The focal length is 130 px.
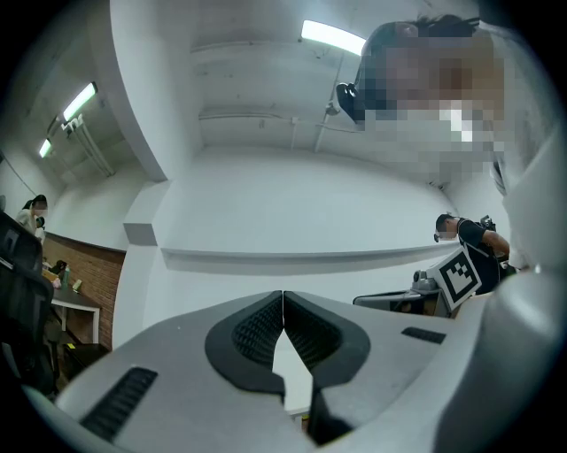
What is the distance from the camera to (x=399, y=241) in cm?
125.3

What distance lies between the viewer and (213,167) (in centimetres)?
150.3

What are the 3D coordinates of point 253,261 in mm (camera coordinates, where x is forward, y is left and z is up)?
(1164, 248, -312)

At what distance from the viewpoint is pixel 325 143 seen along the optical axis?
1794 millimetres

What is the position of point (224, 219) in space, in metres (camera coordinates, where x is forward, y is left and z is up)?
(1.156, 0.516, 0.063)

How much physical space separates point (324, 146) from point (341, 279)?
188.1 centimetres

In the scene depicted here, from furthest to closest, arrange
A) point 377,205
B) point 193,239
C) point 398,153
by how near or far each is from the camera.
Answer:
1. point 398,153
2. point 377,205
3. point 193,239

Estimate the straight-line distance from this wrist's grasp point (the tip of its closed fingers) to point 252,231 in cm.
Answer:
105.3

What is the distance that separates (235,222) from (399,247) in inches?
69.26

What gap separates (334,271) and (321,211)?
0.599 meters

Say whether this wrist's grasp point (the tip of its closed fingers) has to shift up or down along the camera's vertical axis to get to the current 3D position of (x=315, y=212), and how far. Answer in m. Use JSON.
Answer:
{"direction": "up", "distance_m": 0.194}

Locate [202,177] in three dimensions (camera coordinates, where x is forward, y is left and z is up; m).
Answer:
(1.402, 0.939, 0.589)

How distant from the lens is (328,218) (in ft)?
4.214

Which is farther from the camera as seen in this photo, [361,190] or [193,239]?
[361,190]

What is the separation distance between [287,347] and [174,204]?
1626mm

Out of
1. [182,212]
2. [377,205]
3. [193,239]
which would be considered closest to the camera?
[193,239]

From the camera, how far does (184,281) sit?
0.986 meters

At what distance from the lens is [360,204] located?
144.4cm

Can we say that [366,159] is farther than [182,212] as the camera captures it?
Yes

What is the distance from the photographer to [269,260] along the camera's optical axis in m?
1.184

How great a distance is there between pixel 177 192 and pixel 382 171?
3.074m

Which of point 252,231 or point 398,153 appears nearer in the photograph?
point 252,231

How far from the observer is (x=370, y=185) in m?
1.680

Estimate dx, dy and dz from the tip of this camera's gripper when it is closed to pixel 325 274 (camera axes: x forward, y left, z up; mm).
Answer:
(1052, -399, -391)

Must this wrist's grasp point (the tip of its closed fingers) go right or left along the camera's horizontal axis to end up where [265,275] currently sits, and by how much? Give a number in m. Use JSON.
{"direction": "left", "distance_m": 0.148}

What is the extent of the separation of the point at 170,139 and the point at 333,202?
1886mm

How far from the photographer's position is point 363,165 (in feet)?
6.387
